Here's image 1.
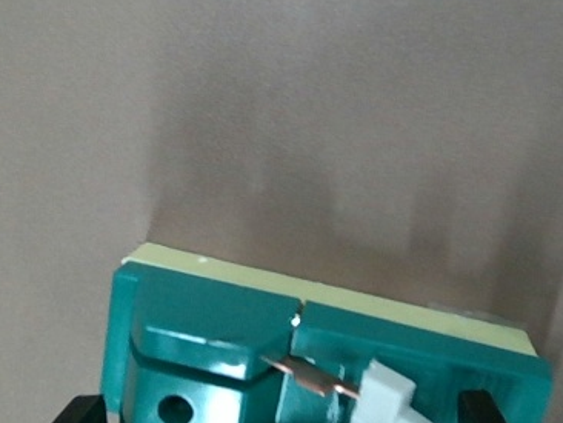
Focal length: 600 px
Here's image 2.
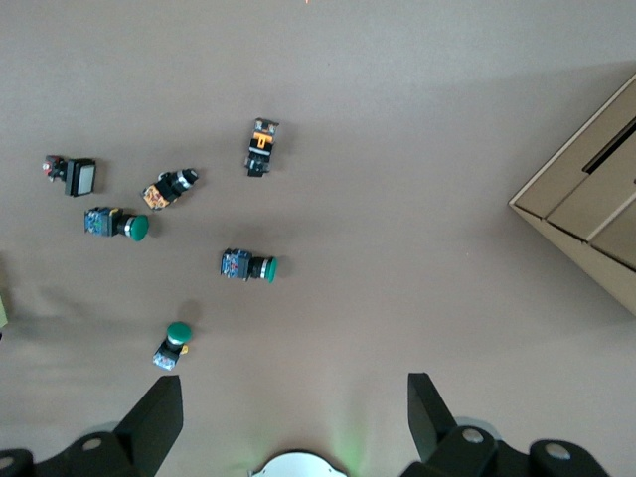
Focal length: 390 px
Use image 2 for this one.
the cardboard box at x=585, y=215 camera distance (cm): 41
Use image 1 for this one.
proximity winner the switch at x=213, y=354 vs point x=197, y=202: switch at x=213, y=354
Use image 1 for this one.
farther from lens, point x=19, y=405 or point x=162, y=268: point x=19, y=405
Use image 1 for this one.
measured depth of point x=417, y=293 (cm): 18
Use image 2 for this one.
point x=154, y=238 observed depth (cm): 58
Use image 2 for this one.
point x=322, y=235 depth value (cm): 57
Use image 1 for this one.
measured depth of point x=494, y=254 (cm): 17
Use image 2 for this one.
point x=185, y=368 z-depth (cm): 66
